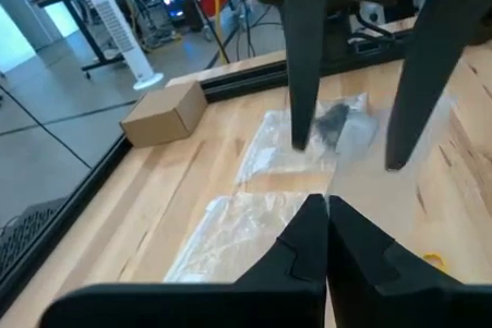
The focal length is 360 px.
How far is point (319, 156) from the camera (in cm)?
41.8
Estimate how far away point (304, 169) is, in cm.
40.8
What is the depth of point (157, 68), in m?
3.482
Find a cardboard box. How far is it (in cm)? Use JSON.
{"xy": [163, 120], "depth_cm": 54.7}
